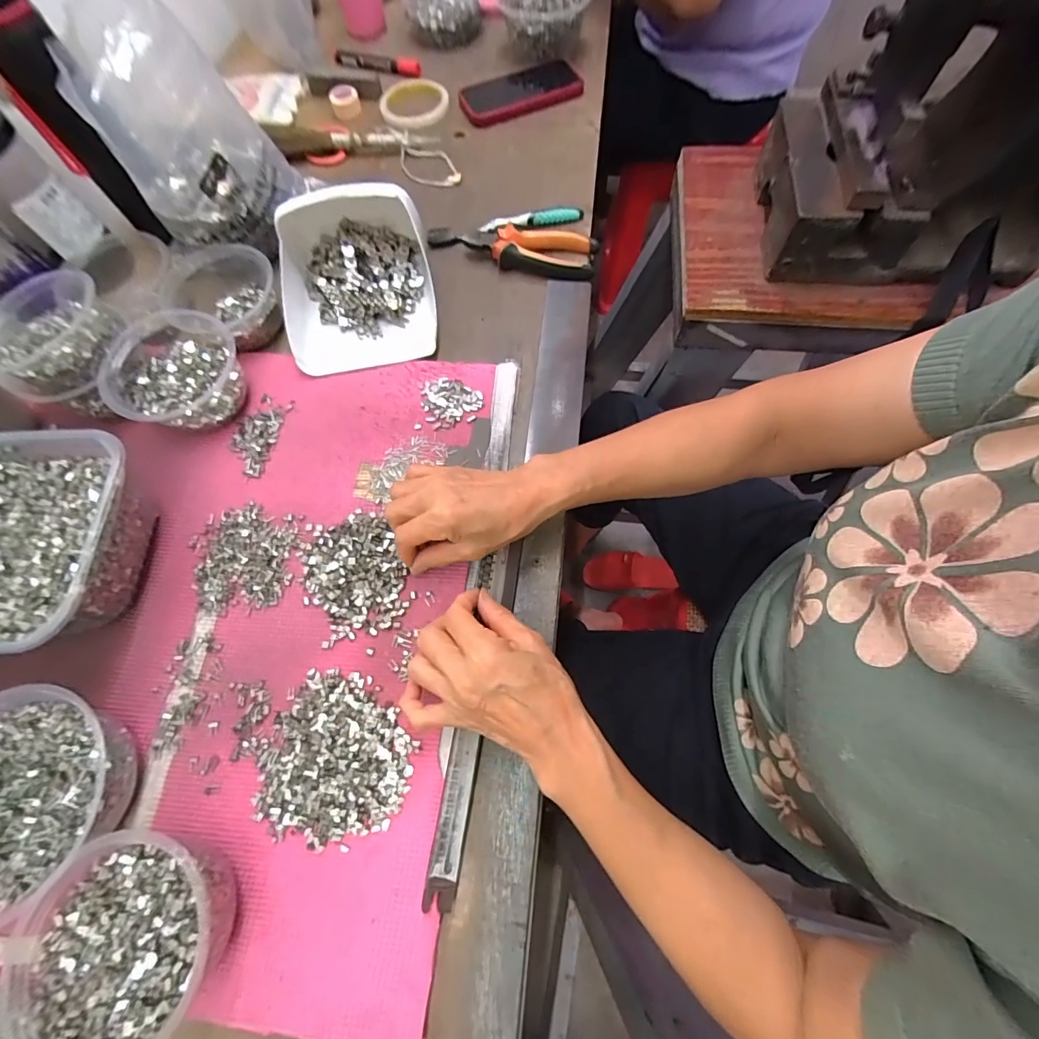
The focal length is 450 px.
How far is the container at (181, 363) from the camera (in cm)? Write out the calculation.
Edges: (97, 378), (245, 379)
True size parallel to the image plane ≈ 14.3 cm
Apparent size = √((245 - 97)² + (379 - 378)²) = 148 px
Distance from the camera = focal length × true size / apparent size = 450 × 14.3 / 148 = 43.5 cm
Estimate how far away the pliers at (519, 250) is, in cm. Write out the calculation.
Edges: (426, 240), (593, 257)
True size parallel to the image plane ≈ 19.1 cm
Apparent size = √((593 - 426)² + (257 - 240)²) = 168 px
Distance from the camera = focal length × true size / apparent size = 450 × 19.1 / 168 = 51.2 cm
